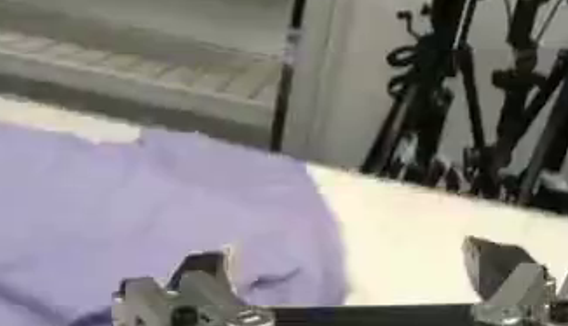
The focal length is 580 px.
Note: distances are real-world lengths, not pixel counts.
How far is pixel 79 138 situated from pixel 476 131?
2.529 ft

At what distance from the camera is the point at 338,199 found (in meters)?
0.52

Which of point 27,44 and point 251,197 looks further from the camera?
point 27,44

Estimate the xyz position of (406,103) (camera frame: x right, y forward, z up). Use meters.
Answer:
(0.211, 0.968, 0.101)

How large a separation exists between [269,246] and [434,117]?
0.59 m

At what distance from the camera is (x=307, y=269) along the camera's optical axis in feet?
1.30

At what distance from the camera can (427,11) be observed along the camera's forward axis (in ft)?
3.39

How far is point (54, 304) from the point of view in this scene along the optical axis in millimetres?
325

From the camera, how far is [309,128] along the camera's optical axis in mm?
1339

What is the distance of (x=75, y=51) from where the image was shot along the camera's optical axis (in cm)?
111.7

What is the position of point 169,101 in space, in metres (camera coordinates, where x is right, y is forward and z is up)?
(-0.189, 0.988, 0.103)

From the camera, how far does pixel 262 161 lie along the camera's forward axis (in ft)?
1.88

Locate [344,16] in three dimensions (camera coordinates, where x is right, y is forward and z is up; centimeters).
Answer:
(14.7, 137.2, 35.3)

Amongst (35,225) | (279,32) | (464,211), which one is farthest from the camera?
(279,32)

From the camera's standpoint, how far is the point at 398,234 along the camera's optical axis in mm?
470

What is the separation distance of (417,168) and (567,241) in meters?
0.48

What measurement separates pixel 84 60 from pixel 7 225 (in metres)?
0.73

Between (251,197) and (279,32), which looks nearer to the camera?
(251,197)

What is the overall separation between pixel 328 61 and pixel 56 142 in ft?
3.09

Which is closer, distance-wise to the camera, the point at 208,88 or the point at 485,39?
the point at 208,88

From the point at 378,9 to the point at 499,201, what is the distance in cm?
56.5

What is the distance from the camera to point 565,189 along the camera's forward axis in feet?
3.55

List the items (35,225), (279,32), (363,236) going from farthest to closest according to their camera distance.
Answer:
1. (279,32)
2. (363,236)
3. (35,225)
